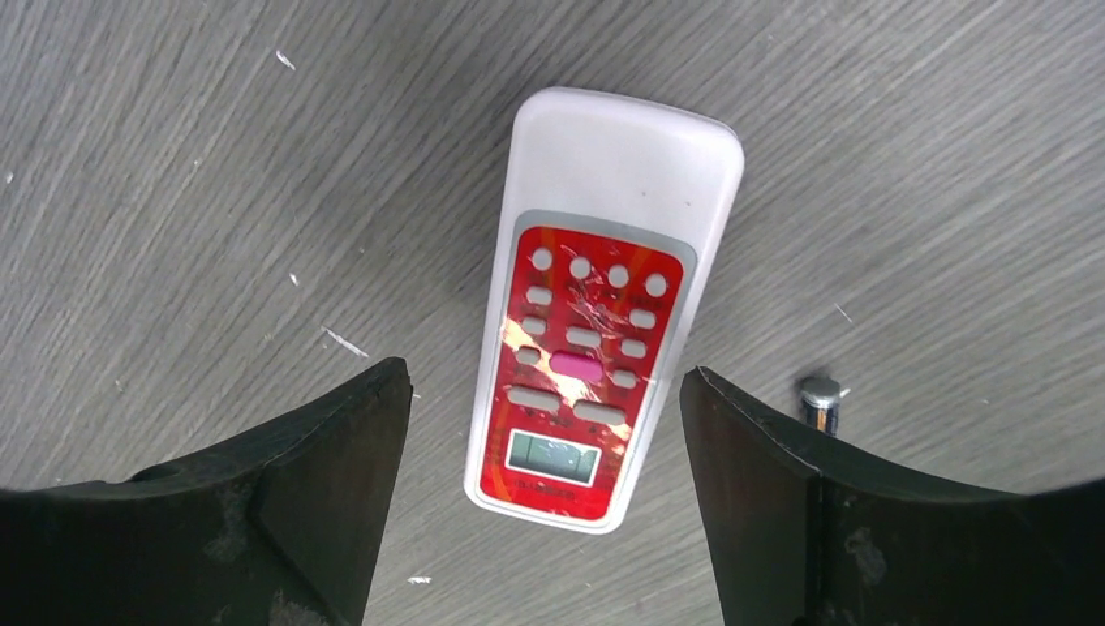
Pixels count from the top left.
### need width of the remote near [623, 166]
a. 2.5 cm
b. 0.6 cm
c. 1.2 cm
d. 5.3 cm
d. 5.3 cm

